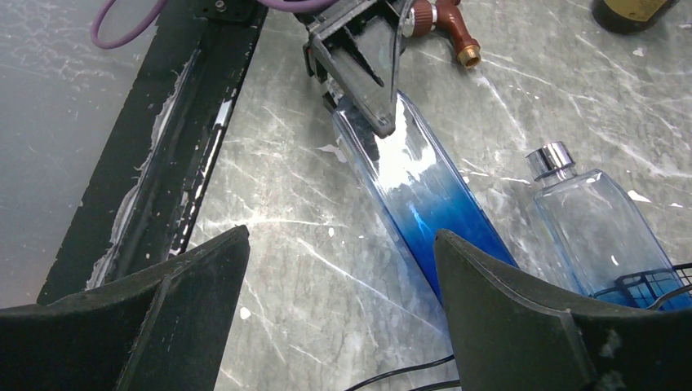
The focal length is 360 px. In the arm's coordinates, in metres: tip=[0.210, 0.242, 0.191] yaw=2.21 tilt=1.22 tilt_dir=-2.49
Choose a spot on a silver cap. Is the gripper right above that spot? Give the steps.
Silver cap: at (548, 159)
Spot straight below the gripper: (351, 282)
Gap right in the image ≈ 0.162 m
Gap up in the image ≈ 0.091 m
Image right, in the arm's axes = (cos(yaw), sin(yaw)) = (cos(2.21), sin(2.21)) = (-0.597, 0.803)
Image up, in the arm's axes = (-sin(yaw), cos(yaw)) = (-0.803, -0.597)
Move = gap right × image right + gap up × image up = 0.162 × (-0.597, 0.803) + 0.091 × (-0.803, -0.597) = (-0.170, 0.076) m
New position = tip + move = (0.210, 0.242) + (-0.170, 0.076) = (0.040, 0.318) m
Distance to move = √((-0.170)² + 0.076²) = 0.186 m
Lined up (within 0.02 m)? 0.186 ≥ 0.02, so no
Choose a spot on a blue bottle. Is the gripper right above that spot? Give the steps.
Blue bottle: at (405, 169)
Spot straight below the gripper: (351, 282)
Gap right in the image ≈ 0.042 m
Gap up in the image ≈ 0.071 m
Image right, in the arm's axes = (cos(yaw), sin(yaw)) = (cos(2.21), sin(2.21)) = (-0.597, 0.803)
Image up, in the arm's axes = (-sin(yaw), cos(yaw)) = (-0.803, -0.597)
Move = gap right × image right + gap up × image up = 0.042 × (-0.597, 0.803) + 0.071 × (-0.803, -0.597) = (-0.082, -0.009) m
New position = tip + move = (0.210, 0.242) + (-0.082, -0.009) = (0.128, 0.233) m
Distance to move = √((-0.082)² + (-0.009)²) = 0.082 m
Lined up (within 0.02 m)? 0.082 ≥ 0.02, so no
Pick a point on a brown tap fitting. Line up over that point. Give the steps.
Brown tap fitting: at (426, 16)
Spot straight below the gripper: (351, 282)
Gap right in the image ≈ 0.081 m
Gap up in the image ≈ 0.279 m
Image right, in the arm's axes = (cos(yaw), sin(yaw)) = (cos(2.21), sin(2.21)) = (-0.597, 0.803)
Image up, in the arm's axes = (-sin(yaw), cos(yaw)) = (-0.803, -0.597)
Move = gap right × image right + gap up × image up = 0.081 × (-0.597, 0.803) + 0.279 × (-0.803, -0.597) = (-0.272, -0.102) m
New position = tip + move = (0.210, 0.242) + (-0.272, -0.102) = (-0.062, 0.140) m
Distance to move = √((-0.272)² + (-0.102)²) = 0.290 m
Lined up before moving (within 0.02 m)? 0.290 ≥ 0.02, so no
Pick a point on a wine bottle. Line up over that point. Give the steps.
Wine bottle: at (630, 18)
Spot straight below the gripper: (351, 282)
Gap right in the image ≈ 0.302 m
Gap up in the image ≈ 0.276 m
Image right, in the arm's axes = (cos(yaw), sin(yaw)) = (cos(2.21), sin(2.21)) = (-0.597, 0.803)
Image up, in the arm's axes = (-sin(yaw), cos(yaw)) = (-0.803, -0.597)
Move = gap right × image right + gap up × image up = 0.302 × (-0.597, 0.803) + 0.276 × (-0.803, -0.597) = (-0.402, 0.078) m
New position = tip + move = (0.210, 0.242) + (-0.402, 0.078) = (-0.192, 0.320) m
Distance to move = √((-0.402)² + 0.078²) = 0.409 m
Lined up before moving (within 0.02 m)? 0.409 ≥ 0.02, so no
